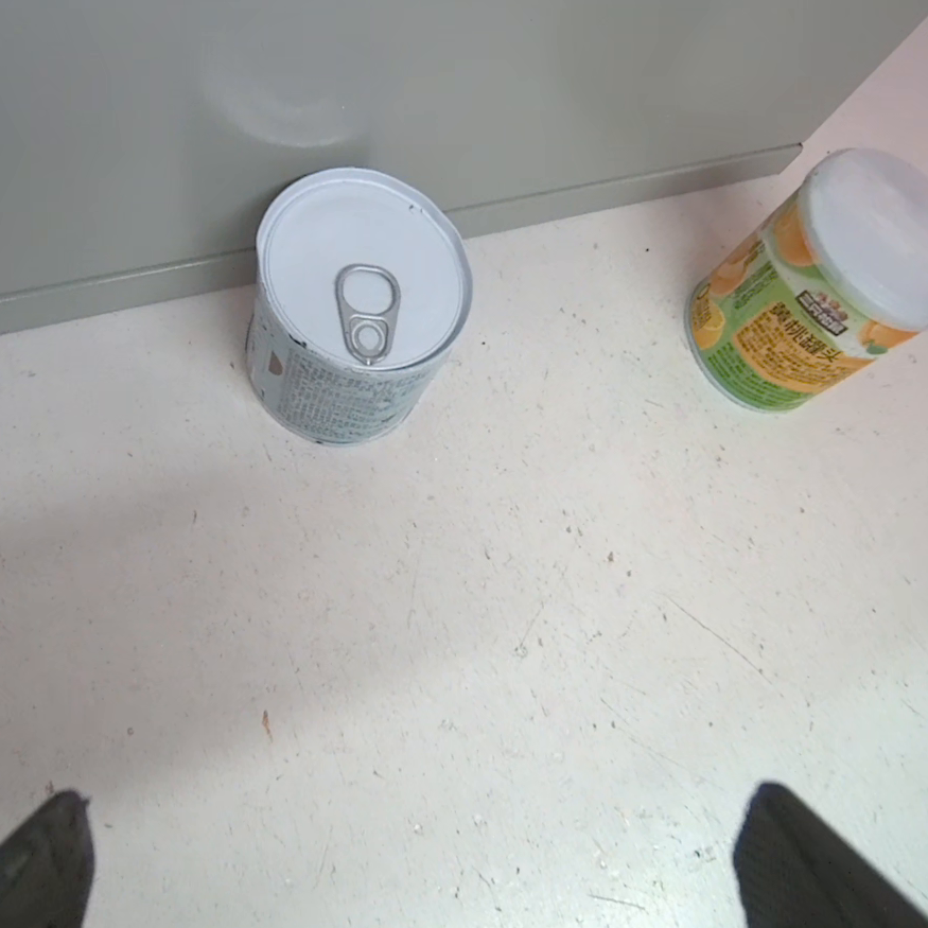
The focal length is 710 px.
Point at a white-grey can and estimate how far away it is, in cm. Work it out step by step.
Position in the image: (365, 284)
Edge pixels: (255, 298), (465, 318)
Size in pixels = √((465 − 255)² + (318 − 298)²) = 211 px
Real size ≈ 7.0 cm
Distance from the camera = focal length × real size ÷ size in pixels = 710 × 7.0 ÷ 211 = 23.6 cm
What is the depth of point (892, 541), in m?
0.33
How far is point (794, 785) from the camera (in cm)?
27.9
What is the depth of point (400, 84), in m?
0.23
